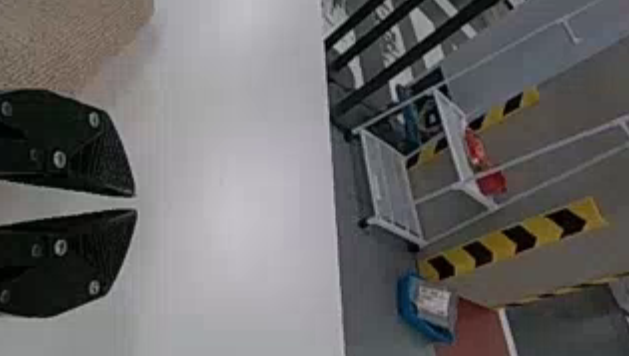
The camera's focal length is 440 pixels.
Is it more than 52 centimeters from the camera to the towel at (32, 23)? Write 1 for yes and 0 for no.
0
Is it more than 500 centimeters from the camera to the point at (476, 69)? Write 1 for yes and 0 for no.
0
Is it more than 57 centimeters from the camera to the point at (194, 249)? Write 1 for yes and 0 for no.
0
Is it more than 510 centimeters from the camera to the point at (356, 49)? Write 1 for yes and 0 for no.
0
